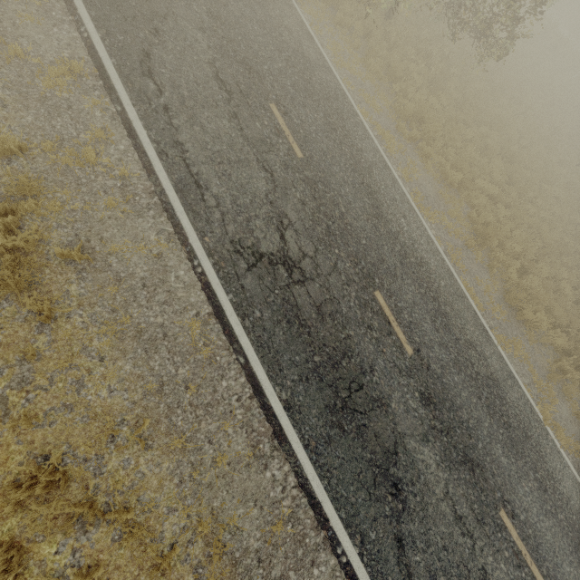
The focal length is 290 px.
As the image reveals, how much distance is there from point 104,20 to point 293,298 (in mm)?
7679

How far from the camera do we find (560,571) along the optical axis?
6.98 meters

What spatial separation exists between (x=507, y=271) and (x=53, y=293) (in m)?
13.0

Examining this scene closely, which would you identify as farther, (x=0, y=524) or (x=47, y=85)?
(x=47, y=85)

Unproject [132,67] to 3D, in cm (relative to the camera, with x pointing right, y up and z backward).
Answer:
(-354, 501, -653)

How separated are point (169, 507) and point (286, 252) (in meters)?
5.04

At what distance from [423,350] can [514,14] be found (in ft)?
44.9

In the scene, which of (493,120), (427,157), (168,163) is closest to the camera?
(168,163)

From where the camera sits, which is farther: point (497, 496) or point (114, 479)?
point (497, 496)

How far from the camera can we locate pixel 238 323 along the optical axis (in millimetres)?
5676

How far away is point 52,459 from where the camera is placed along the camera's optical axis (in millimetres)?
3939

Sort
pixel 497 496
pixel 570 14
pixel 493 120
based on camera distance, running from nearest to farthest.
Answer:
pixel 497 496 → pixel 493 120 → pixel 570 14

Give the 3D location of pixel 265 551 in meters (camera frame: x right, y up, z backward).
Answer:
(-0.40, -4.30, -4.77)

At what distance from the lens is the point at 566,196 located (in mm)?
16375

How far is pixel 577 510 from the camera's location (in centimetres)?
805

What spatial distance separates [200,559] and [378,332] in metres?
5.31

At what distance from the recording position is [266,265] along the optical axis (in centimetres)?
630

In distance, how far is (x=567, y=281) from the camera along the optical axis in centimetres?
1262

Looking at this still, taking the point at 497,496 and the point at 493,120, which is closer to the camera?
the point at 497,496

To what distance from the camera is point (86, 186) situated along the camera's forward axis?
5441 mm

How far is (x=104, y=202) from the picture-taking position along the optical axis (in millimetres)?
5398

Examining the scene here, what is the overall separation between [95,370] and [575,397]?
48.1 ft

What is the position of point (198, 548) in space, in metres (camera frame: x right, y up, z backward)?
(-1.40, -3.93, -4.41)
